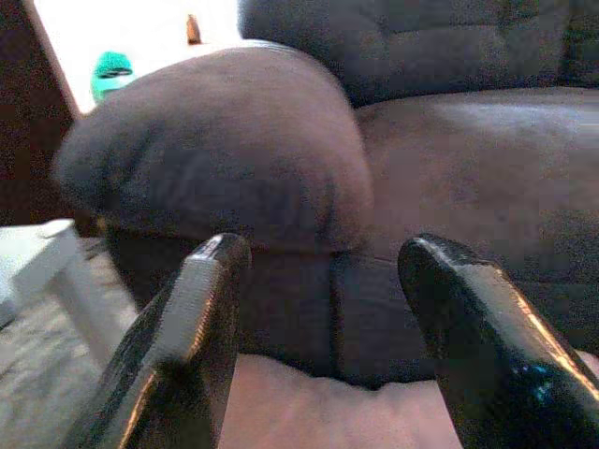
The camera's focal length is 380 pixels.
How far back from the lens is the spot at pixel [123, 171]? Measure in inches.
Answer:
10.8 inches
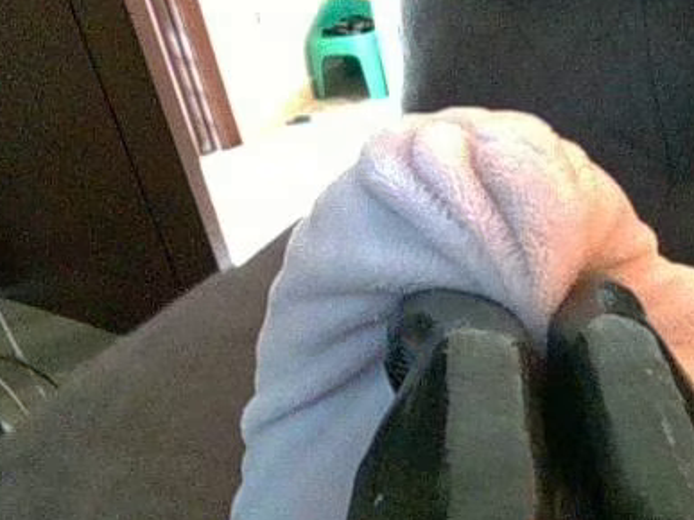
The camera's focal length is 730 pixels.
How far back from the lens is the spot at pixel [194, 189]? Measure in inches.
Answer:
48.0 inches
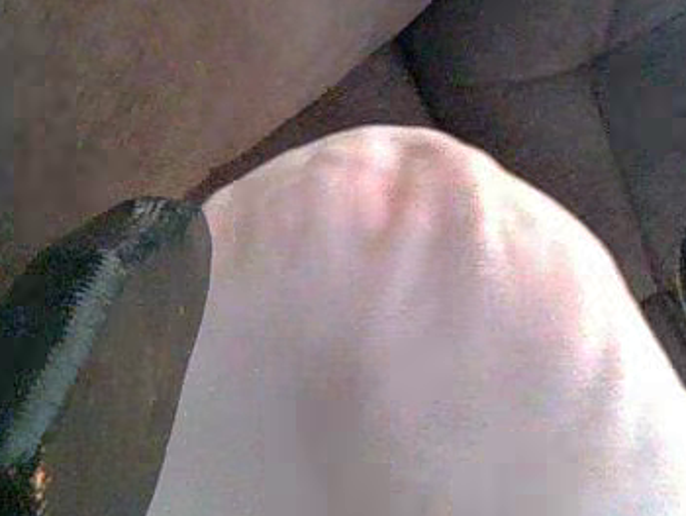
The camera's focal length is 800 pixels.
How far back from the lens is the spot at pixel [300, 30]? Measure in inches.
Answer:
11.6 inches
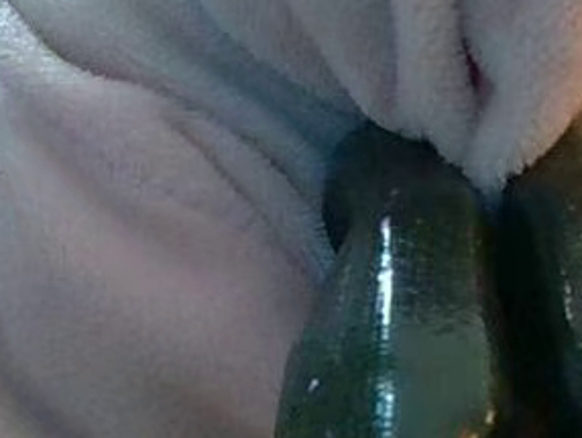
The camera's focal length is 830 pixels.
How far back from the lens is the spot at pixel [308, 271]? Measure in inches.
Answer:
3.8 inches
